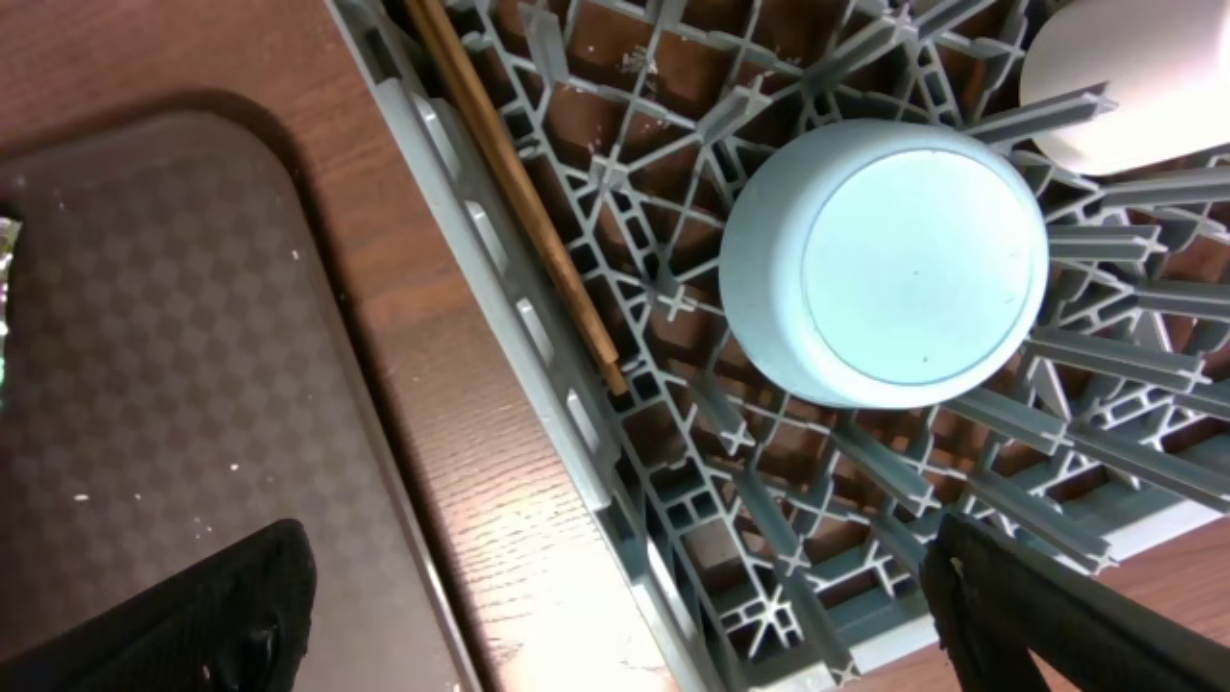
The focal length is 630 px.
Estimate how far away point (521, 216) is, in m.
0.277
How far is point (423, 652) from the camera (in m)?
0.333
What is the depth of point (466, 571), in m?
0.330
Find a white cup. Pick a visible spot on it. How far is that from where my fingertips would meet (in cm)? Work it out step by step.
Where the fingertips would meet: pixel (608, 572), depth: about 9.5 cm
White cup: pixel (881, 266), depth: about 21.2 cm
Ahead = object depth - fingertip depth = 21.2 - 9.5 = 11.7 cm
Right of the fingertips: about 9.3 cm
Down from the fingertips: about -6.1 cm
Distance = sqrt(ahead^2 + right^2 + down^2) = sqrt(11.7^2 + 9.3^2 + (-6.1)^2) = 16.1 cm
